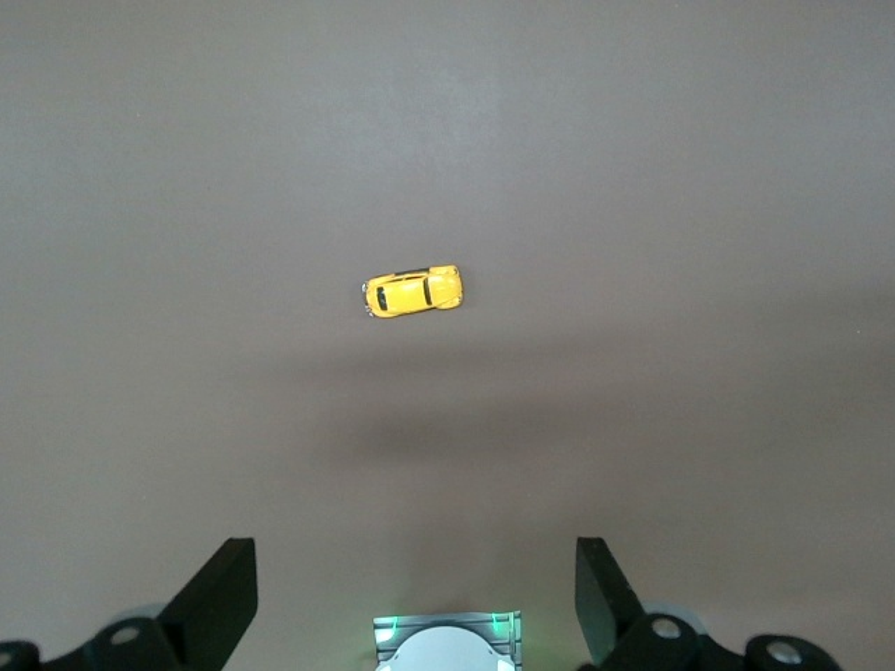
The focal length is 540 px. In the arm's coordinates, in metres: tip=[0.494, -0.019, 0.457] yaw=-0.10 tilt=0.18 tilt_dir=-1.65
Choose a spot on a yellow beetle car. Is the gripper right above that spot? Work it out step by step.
Yellow beetle car: pixel (409, 292)
Spot straight below the gripper: (439, 293)
Error right in the image ≈ -0.033 m
Error up in the image ≈ 0.002 m
Image right, in the arm's axes = (cos(yaw), sin(yaw)) = (cos(-0.10), sin(-0.10)) = (0.995, -0.100)
Image up, in the arm's axes = (-sin(yaw), cos(yaw)) = (0.100, 0.995)
Move = error right × image right + error up × image up = -0.033 × (0.995, -0.100) + 0.002 × (0.100, 0.995) = (-0.033, 0.005) m
New position = tip + move = (0.494, -0.019) + (-0.033, 0.005) = (0.461, -0.014) m
Length of the move = √((-0.033)² + 0.005²) = 0.033 m
Lined up (within 0.02 m)? 0.033 ≥ 0.02, so no
